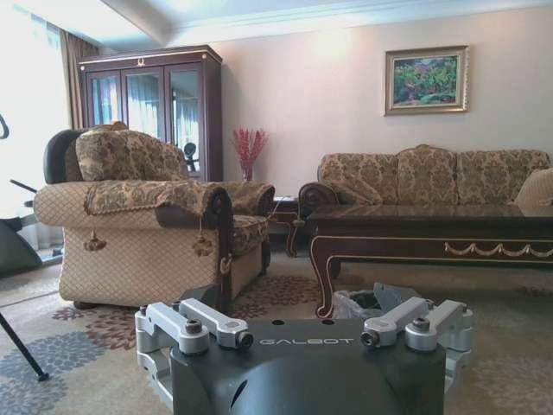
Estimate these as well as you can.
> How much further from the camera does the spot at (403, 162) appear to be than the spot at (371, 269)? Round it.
I'd say 0.7 m.
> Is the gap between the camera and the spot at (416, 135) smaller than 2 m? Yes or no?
no
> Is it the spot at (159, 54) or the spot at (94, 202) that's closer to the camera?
It's the spot at (94, 202).
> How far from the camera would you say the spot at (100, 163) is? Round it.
Looks like 1.6 m.
